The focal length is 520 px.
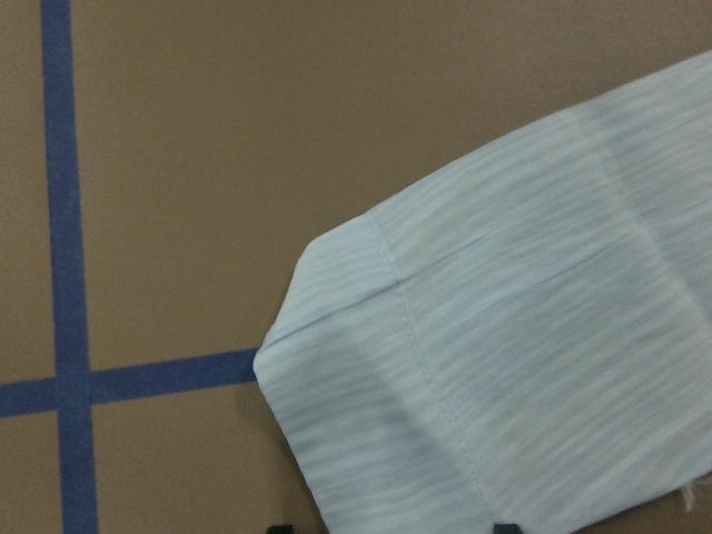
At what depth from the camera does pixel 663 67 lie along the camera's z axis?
0.19m

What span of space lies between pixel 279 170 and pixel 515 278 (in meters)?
0.08

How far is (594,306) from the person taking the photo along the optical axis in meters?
0.17

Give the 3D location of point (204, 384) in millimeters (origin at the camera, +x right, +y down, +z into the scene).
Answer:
(-46, 34, 156)

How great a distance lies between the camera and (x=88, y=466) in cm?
15.0

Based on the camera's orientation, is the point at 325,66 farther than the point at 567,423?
Yes

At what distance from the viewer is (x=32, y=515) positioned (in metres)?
0.15

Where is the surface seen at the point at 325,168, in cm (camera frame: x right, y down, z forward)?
(-1.0, -3.4, 17.1)

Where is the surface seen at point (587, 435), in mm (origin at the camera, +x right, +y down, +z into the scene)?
(70, 50, 157)

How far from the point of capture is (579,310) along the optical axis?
0.16m

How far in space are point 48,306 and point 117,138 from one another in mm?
58

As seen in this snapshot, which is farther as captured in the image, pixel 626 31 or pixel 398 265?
pixel 626 31

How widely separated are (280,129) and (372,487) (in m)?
0.12

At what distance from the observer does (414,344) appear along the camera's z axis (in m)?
0.16

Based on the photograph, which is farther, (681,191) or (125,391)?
(681,191)

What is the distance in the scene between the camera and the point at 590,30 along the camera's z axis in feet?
0.61

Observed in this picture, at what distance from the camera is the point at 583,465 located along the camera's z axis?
6.10 inches

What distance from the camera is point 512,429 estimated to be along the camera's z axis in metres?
0.15

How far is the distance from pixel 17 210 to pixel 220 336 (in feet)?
0.25

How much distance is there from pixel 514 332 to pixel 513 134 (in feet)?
0.22

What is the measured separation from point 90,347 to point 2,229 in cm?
4.8
